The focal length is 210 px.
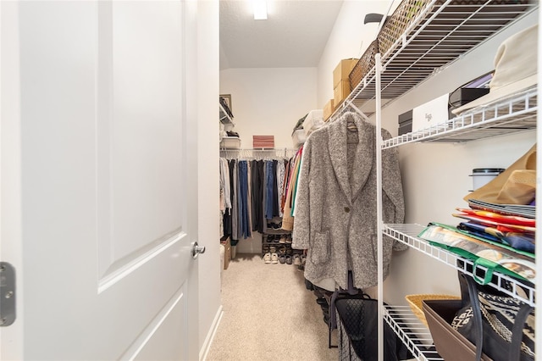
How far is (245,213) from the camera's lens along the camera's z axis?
274 centimetres

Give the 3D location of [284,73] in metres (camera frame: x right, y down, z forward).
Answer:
(0.20, -1.63, 3.17)

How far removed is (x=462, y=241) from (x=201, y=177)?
1.18 m

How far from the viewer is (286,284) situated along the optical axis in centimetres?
219

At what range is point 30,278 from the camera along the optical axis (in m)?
0.31

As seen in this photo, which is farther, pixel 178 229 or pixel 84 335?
pixel 178 229

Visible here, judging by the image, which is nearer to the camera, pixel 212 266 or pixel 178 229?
pixel 178 229

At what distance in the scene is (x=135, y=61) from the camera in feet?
1.76

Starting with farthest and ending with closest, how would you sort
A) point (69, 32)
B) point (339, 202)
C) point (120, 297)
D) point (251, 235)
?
1. point (251, 235)
2. point (339, 202)
3. point (120, 297)
4. point (69, 32)

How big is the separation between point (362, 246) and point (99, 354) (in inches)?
45.9

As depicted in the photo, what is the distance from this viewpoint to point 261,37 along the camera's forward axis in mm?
2506

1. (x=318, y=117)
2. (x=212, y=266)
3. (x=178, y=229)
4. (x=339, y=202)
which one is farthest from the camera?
(x=318, y=117)

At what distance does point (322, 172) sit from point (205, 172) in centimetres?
73

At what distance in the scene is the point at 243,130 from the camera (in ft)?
10.6

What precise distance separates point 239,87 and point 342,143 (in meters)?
2.50

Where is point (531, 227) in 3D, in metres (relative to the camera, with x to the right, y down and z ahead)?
(0.51, 0.09, 0.41)

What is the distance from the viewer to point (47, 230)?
1.09 ft

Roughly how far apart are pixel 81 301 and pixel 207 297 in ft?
3.70

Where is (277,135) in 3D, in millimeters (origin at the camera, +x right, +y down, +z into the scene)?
(98, -696, 3205)

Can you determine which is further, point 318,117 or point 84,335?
point 318,117

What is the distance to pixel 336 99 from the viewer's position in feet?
5.20

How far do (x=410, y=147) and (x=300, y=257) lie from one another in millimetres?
1993

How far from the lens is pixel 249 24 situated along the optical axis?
7.50 ft
